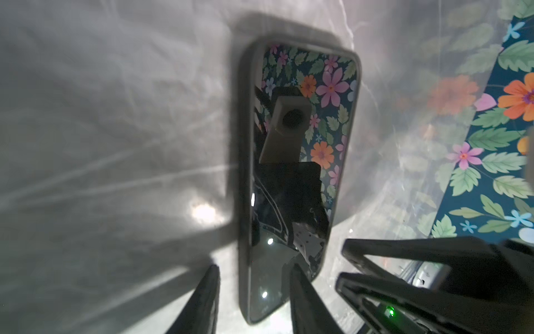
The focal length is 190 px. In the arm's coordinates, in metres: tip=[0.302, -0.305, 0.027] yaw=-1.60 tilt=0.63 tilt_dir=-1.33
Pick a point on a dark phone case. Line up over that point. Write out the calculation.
Dark phone case: pixel (253, 53)
Where the gripper would land: (247, 268)
Offset right in the picture ≈ 0.005 m
Offset up in the picture ≈ 0.095 m
Picture right, in the arm's axes = (cos(yaw), sin(yaw)) = (cos(-1.60), sin(-1.60)) = (-0.029, -1.000)
Picture up, in the arm's axes = (-sin(yaw), cos(yaw)) = (1.000, -0.029)
Move = offset right * picture right + offset up * picture up = 0.005 * (-0.029, -1.000) + 0.095 * (1.000, -0.029) = (0.095, -0.008) m
Target = tip + move = (0.302, -0.305) + (0.095, -0.008) = (0.397, -0.313) m
Length of the move = sqrt(0.095^2 + (-0.008)^2) = 0.095 m
Lined up already (within 0.02 m)? 0.095 >= 0.02, so no
